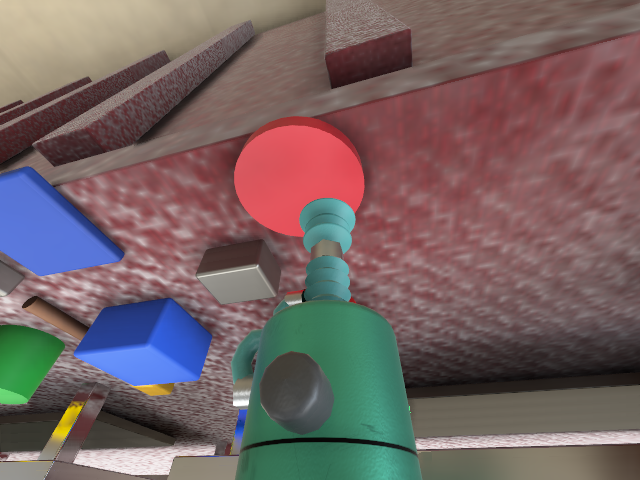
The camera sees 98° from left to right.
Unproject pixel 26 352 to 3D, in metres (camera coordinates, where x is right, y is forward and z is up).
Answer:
(-0.316, 0.300, -0.121)

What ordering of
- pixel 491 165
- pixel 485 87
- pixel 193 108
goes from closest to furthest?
1. pixel 485 87
2. pixel 491 165
3. pixel 193 108

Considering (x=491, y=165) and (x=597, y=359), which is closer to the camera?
(x=491, y=165)

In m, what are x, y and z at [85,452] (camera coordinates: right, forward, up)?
(-0.722, 0.860, -0.654)

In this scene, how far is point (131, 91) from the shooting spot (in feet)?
0.970

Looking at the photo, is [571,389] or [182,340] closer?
[182,340]

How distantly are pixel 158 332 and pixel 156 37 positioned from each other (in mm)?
860

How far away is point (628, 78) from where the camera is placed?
0.434ft

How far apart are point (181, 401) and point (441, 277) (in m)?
0.496

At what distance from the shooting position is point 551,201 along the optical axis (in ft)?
0.597

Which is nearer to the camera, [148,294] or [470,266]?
[470,266]

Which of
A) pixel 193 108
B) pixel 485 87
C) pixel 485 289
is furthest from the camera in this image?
pixel 193 108

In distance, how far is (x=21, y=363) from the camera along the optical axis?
0.966 feet

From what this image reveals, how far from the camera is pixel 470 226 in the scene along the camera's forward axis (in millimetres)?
198

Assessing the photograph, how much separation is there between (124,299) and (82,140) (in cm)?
14.5

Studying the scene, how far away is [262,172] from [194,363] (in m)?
0.221

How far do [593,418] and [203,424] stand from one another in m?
0.712

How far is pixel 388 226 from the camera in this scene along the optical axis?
0.199m

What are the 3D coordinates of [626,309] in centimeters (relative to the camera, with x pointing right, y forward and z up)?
(29.3, 26.7, -6.6)

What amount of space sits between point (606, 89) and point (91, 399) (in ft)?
2.092

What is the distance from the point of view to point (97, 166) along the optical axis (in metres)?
0.185

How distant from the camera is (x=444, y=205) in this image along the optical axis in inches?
7.31

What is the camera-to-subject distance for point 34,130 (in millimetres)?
400
